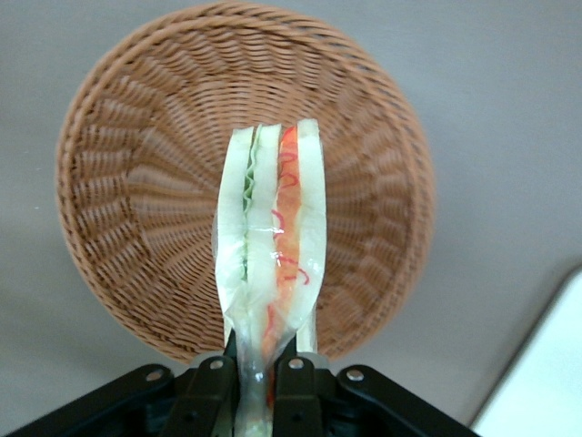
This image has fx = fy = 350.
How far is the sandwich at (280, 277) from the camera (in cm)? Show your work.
Physical size: about 4.1 cm
Edges: (215, 279), (323, 277)
Size in the image = sqrt((323 - 215)^2 + (279 - 277)^2) = 108 px
Distance = focal length * physical size / size in the image = 350 * 4.1 / 108 = 13.3 cm
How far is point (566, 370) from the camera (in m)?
0.345
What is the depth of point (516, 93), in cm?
28.2
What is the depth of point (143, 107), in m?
0.284
